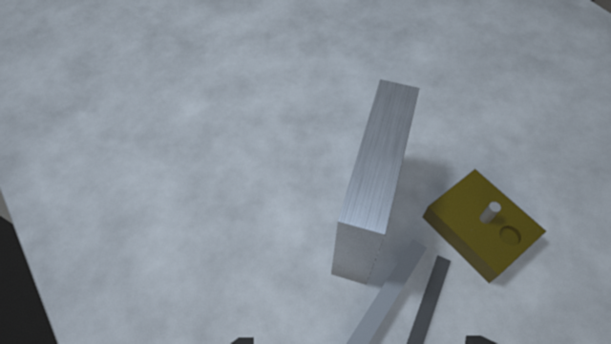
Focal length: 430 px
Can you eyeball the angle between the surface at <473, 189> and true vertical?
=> ~90 degrees.
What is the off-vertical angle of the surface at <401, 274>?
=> ~90 degrees.
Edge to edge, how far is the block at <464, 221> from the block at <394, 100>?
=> ~41mm.
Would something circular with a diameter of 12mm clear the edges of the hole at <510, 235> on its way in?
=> Yes.
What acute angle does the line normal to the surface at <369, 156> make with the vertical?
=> ~0 degrees.
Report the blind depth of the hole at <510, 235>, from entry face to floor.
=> ~7mm.
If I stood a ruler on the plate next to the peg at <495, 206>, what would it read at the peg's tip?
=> ~28mm.
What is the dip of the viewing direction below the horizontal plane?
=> ~60 degrees.
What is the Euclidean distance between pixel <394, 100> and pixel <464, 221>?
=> ~149mm.
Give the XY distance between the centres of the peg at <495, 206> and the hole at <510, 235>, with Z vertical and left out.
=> ~28mm.
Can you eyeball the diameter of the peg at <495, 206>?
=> ~11mm.
